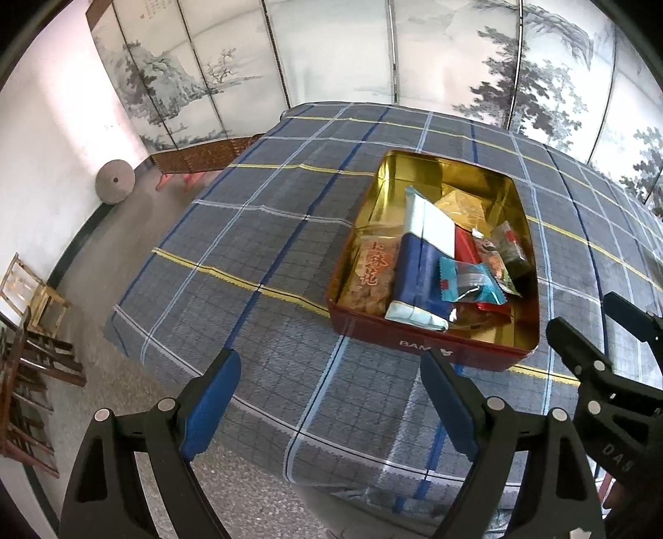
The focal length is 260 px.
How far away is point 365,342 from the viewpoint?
0.215 metres

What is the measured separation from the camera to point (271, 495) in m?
0.581

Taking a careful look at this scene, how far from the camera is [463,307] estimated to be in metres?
0.189

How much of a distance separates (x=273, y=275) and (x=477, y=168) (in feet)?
0.927

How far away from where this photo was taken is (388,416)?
17.4cm

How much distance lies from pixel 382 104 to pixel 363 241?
525 millimetres

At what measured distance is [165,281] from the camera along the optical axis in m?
0.285

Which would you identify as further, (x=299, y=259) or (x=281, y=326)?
(x=299, y=259)

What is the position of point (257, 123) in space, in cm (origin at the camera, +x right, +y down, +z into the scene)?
(-39.6, -85.2, 114.6)

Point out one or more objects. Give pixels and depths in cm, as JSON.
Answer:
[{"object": "plaid tablecloth", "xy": [257, 231], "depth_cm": 30.7}]

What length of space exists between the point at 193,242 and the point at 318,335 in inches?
8.98

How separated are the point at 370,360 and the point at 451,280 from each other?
9.2cm

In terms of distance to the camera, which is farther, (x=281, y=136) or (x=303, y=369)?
(x=281, y=136)

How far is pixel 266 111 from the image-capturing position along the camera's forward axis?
106.0cm

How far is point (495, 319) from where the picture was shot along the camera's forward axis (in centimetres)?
20.4

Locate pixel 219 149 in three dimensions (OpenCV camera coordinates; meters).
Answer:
(-0.711, -0.850, 1.371)

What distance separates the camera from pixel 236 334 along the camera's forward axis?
9.17 inches

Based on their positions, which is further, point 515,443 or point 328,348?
point 328,348
